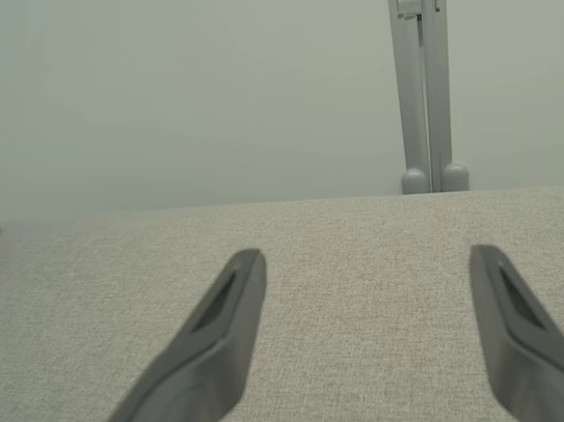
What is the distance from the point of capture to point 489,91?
2.154 ft

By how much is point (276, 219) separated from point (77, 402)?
214 millimetres

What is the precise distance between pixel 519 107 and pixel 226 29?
40.7 cm

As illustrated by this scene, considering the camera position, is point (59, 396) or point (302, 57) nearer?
point (59, 396)

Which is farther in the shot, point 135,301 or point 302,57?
point 302,57

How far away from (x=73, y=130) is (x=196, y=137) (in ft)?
0.66

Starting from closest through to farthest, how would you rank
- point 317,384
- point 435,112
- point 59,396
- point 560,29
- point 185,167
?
point 317,384
point 59,396
point 560,29
point 435,112
point 185,167

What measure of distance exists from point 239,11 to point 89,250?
38.0 centimetres

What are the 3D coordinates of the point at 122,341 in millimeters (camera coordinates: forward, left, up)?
(351, 104, -86)

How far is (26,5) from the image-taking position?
0.76m

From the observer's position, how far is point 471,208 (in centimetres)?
41.3

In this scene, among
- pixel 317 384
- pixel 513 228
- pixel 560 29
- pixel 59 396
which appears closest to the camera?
pixel 317 384

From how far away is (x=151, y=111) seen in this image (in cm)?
79.4

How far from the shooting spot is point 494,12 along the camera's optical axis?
24.04 inches

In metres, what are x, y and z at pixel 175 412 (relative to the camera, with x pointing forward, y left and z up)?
(0.074, 0.015, -0.028)

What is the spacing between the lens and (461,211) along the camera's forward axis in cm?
41.2

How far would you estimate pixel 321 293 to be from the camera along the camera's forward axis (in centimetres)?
34.5

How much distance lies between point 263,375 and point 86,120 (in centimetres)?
65.0

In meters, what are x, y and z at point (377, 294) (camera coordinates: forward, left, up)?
(0.331, -0.063, -0.055)

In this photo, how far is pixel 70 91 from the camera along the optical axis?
81.1cm

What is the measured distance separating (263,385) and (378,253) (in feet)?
0.45

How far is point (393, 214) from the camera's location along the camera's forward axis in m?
0.43

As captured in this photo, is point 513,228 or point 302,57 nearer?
point 513,228
